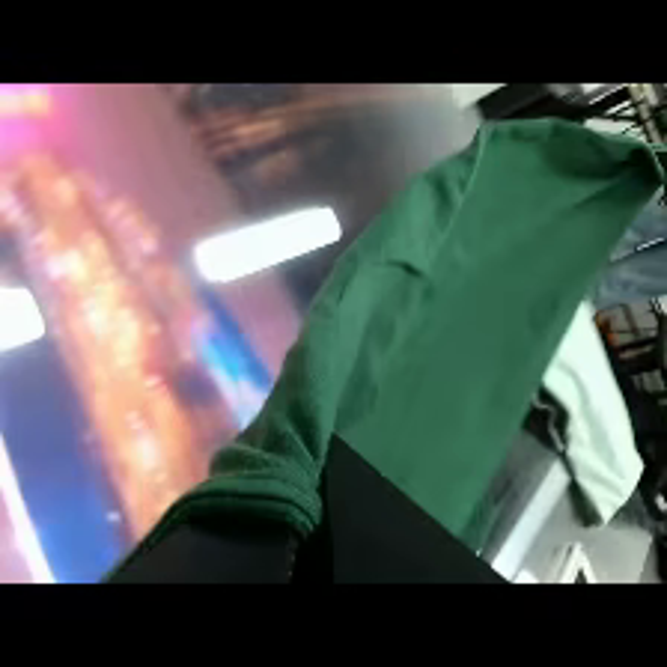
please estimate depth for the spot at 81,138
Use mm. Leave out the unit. 528
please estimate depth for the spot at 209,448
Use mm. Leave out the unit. 539
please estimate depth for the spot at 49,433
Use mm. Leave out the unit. 446
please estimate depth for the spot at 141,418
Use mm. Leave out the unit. 501
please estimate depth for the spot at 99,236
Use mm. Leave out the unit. 518
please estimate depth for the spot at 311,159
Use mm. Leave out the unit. 749
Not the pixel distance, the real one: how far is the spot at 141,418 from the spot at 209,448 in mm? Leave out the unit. 63
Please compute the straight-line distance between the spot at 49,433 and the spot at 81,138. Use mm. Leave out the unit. 224
